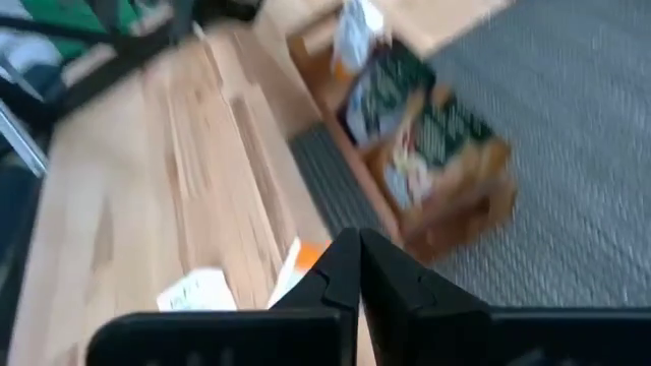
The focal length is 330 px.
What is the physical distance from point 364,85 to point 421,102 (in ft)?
0.229

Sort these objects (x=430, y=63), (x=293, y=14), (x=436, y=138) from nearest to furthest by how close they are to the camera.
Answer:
(x=436, y=138) → (x=430, y=63) → (x=293, y=14)

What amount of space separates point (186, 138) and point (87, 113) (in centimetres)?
27.9

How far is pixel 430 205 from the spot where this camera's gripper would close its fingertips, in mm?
102

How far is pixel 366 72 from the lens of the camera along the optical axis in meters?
0.273

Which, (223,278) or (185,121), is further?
(185,121)

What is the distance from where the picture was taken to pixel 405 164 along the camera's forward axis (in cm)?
21.7

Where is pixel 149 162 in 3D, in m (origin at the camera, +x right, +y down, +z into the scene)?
(-0.230, -0.028, 0.417)

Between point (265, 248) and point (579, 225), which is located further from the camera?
point (265, 248)

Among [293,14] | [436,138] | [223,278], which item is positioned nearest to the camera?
[436,138]

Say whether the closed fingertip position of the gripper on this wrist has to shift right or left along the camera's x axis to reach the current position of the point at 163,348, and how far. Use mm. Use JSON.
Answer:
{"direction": "left", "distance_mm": 29}

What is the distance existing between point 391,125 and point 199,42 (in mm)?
424

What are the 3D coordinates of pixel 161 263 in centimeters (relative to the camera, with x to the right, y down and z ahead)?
(-16.7, 7.9, 32.5)

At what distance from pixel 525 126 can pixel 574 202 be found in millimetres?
70

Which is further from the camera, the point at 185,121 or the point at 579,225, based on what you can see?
the point at 185,121

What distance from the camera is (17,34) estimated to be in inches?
19.33

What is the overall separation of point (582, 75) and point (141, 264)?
0.433 m

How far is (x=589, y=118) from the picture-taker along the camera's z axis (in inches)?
9.46

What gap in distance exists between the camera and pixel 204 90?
1.479 ft

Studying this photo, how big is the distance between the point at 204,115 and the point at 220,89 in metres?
0.043

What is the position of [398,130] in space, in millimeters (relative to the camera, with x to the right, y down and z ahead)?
(47, -38, 232)

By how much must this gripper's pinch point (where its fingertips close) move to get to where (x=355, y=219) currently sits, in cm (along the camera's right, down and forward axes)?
(1.0, 1.0, 16.2)

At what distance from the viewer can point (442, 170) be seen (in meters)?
0.192

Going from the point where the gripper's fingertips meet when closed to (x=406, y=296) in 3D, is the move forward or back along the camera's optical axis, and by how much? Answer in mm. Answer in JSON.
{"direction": "back", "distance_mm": 47}

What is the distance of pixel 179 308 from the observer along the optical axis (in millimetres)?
286

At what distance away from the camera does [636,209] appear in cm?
20.2

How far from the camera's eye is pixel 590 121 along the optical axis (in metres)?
0.239
